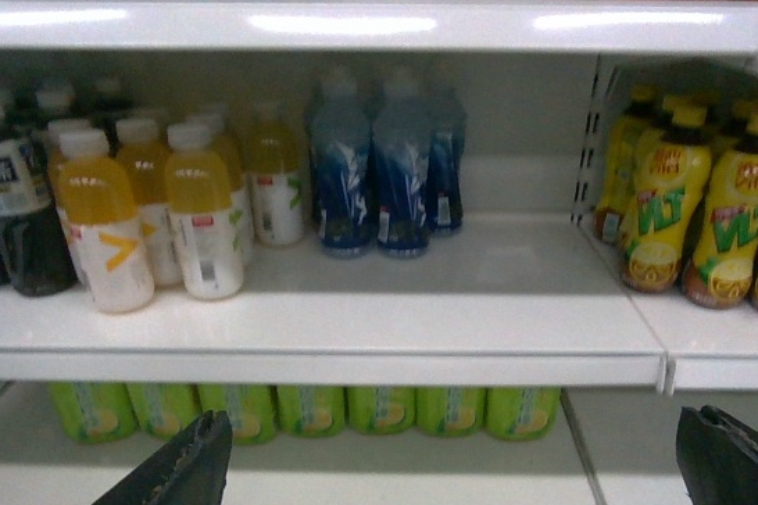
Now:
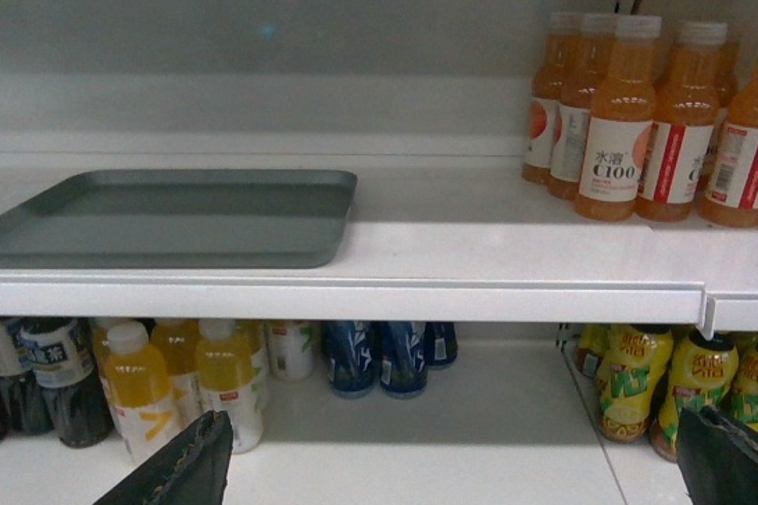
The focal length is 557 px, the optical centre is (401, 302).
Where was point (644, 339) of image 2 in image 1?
[679, 152]
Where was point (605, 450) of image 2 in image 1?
[633, 300]
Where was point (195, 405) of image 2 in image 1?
[166, 246]
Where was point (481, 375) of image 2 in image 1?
[489, 241]
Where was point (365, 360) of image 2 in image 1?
[360, 211]
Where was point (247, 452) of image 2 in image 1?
[224, 300]
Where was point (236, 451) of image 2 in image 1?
[211, 297]
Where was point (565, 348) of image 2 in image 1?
[581, 223]
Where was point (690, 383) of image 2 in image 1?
[733, 200]
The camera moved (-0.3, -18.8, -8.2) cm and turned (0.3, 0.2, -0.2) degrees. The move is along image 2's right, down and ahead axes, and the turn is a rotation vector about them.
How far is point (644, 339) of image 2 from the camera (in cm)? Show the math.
In image 1: (679, 152)
Lens distortion: small
With the camera's turn undone = (679, 152) rotated by (-0.3, -0.2, 0.2) degrees = (677, 156)
Shift in y = 156 − 339 = -183 px
Pixels from centre = 156 − 302 = -146 px
Depth = (focal length × move down − pixels from centre × move ahead) / shift = (557 × (-18.8) − (-146) × (-8.2)) / (-183) = (-10471.6 − 1197.2) / (-183) = -11668.8 / (-183) = 63.8 cm
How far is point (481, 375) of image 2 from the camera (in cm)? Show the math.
In image 1: (489, 241)
Lens distortion: small
With the camera's turn undone = (489, 241) rotated by (-0.3, -0.2, 0.2) degrees = (487, 244)
Shift in y = 244 − 375 = -131 px
Pixels from centre = 244 − 302 = -58 px
Depth = (focal length × move down − pixels from centre × move ahead) / shift = (557 × (-18.8) − (-58) × (-8.2)) / (-131) = (-10471.6 − 475.6) / (-131) = -10947.2 / (-131) = 83.6 cm
